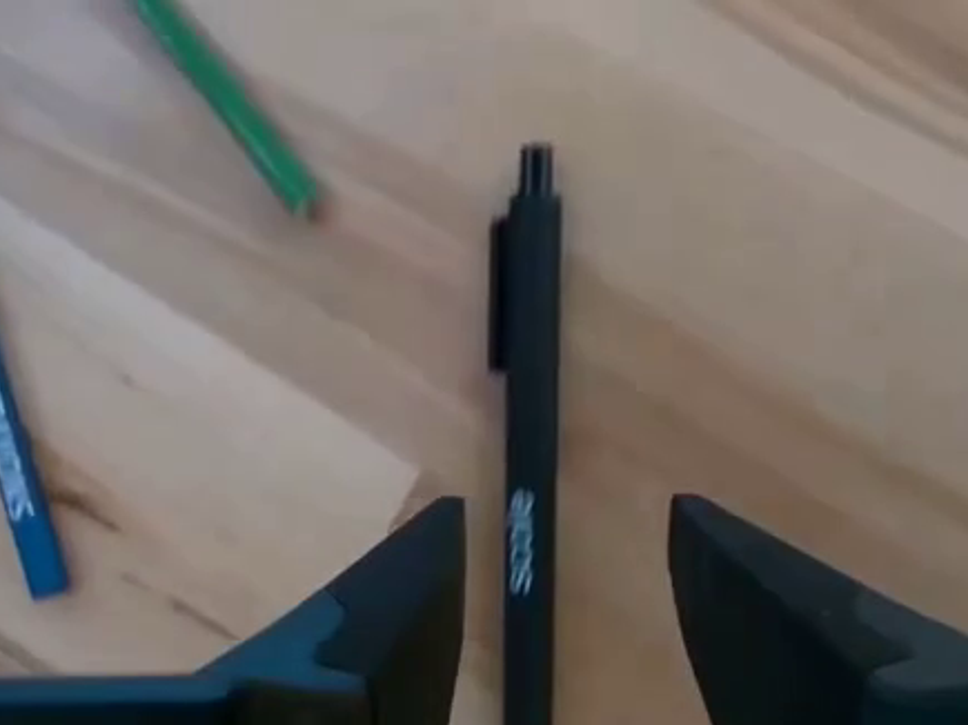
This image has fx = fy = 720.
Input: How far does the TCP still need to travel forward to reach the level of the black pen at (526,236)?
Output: ~1.6 in
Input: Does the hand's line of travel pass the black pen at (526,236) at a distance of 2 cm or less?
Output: no
